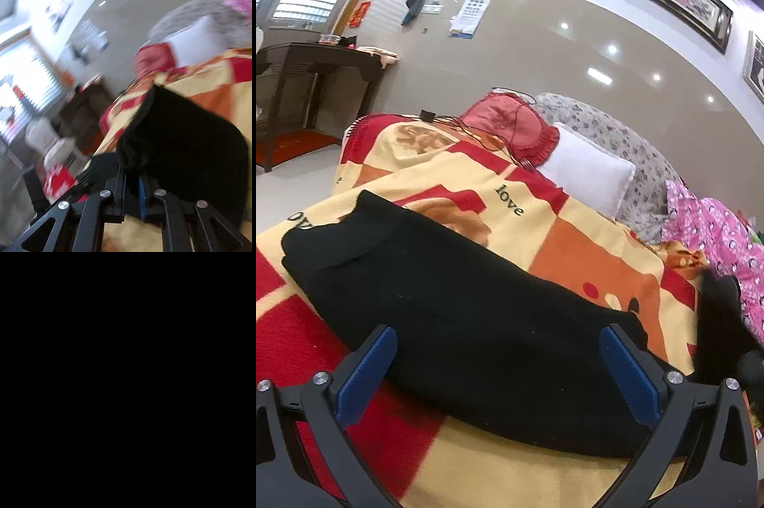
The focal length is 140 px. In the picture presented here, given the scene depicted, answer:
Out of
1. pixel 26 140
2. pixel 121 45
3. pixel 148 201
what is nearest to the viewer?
pixel 148 201

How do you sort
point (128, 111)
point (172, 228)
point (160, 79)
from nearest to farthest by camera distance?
point (172, 228) < point (128, 111) < point (160, 79)

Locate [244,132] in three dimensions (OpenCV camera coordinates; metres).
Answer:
(0.203, 0.008, 0.168)

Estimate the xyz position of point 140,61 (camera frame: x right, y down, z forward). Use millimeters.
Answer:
(112, -528, 1024)

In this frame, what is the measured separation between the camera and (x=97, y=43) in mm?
1585

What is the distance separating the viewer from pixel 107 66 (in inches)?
70.01

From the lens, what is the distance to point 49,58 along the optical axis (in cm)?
223.9

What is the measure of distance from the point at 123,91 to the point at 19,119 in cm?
207.5

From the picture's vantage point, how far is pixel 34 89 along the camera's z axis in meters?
2.107

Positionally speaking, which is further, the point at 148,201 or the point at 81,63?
the point at 81,63

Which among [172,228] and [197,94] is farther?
[197,94]

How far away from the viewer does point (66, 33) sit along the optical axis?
1.653m

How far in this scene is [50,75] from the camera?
2300 mm

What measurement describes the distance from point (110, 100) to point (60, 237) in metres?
2.205

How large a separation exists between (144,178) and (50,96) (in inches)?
107.58

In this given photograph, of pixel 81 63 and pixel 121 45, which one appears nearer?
pixel 121 45

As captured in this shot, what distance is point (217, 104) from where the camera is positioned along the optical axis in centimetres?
25.0

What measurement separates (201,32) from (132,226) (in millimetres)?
972

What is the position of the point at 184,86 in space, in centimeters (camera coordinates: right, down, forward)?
(17.3, -11.9, 36.8)

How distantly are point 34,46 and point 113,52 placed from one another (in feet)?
6.333

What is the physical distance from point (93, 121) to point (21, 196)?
6.333 ft

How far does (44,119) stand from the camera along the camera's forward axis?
1876 mm

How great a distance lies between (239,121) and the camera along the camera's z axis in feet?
0.625
